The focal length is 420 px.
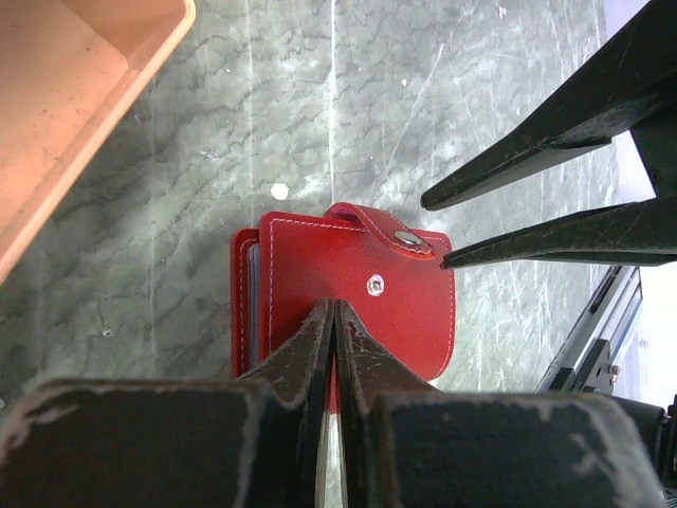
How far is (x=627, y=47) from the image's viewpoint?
0.317 feet

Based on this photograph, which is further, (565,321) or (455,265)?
(565,321)

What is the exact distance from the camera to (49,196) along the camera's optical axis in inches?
2.91

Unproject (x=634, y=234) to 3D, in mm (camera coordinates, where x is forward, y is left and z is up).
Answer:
(102, -74, 6)

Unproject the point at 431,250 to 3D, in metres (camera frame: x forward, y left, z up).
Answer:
(0.146, -0.033, 0.002)

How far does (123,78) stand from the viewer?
10.9 cm

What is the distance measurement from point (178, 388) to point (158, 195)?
0.11 m

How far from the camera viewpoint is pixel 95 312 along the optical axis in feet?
0.38

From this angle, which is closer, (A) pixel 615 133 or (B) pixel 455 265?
(A) pixel 615 133

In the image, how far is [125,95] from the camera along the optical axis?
8.2cm

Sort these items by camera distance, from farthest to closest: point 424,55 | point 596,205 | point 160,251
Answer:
point 596,205, point 424,55, point 160,251

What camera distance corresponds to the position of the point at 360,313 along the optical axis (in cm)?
16.3

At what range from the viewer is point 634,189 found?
19.85 inches

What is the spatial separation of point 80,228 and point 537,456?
4.80 inches

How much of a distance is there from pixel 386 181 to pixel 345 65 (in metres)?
0.06

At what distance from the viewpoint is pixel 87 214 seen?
115 mm

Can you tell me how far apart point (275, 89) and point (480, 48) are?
0.17 m

